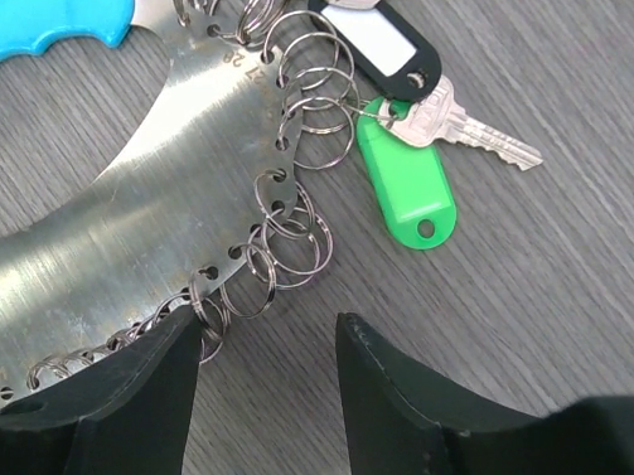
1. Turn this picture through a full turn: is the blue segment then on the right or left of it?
left
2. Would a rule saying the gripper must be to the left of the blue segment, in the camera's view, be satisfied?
no
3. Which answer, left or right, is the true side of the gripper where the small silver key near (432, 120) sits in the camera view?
right
